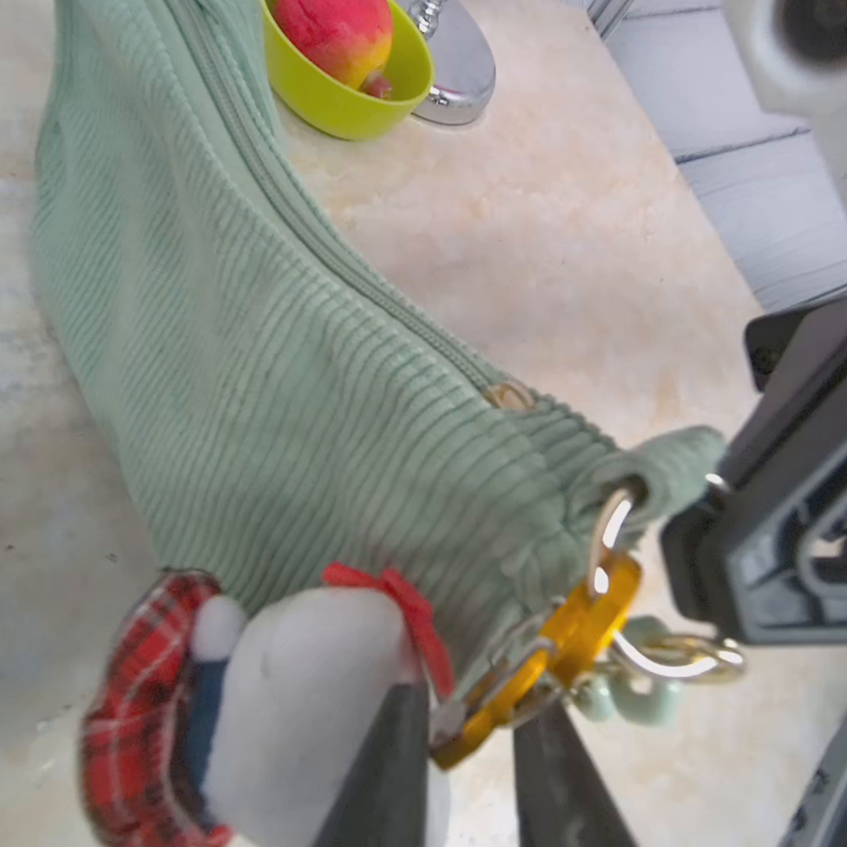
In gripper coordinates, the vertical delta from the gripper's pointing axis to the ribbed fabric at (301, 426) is 0.021 m up.
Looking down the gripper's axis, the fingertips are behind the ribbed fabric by 0.050 m.
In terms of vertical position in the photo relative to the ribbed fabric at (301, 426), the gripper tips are further down.
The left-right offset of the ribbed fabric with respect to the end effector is 0.036 m to the left.
